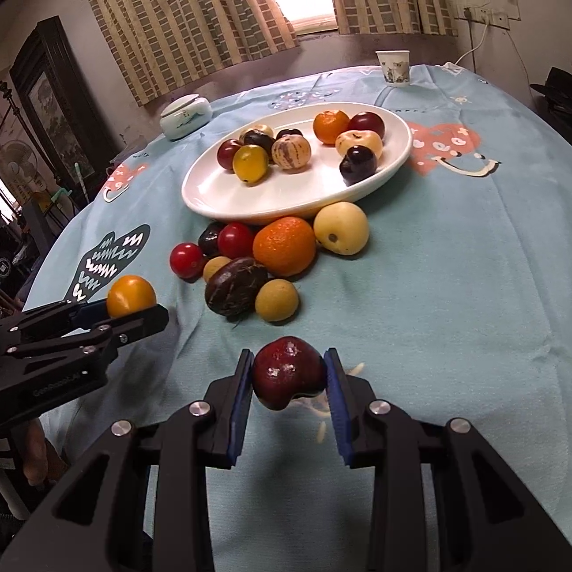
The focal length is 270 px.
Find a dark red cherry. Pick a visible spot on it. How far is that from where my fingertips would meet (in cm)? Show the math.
Where the fingertips would meet: at (293, 363), depth ≈ 12.9 cm
Dark red cherry: at (288, 373), depth ≈ 10.4 cm
Ahead = object depth − fingertip depth = 10.4 − 12.9 = -2.5 cm
Right of the fingertips ≈ -0.2 cm
Down from the fingertips ≈ -0.3 cm
Straight-line distance = √(ahead² + right² + down²) = √((-2.5)² + (-0.2)² + (-0.3)²) = 2.5 cm
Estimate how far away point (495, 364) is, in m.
0.113
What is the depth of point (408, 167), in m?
0.236
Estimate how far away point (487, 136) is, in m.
0.233
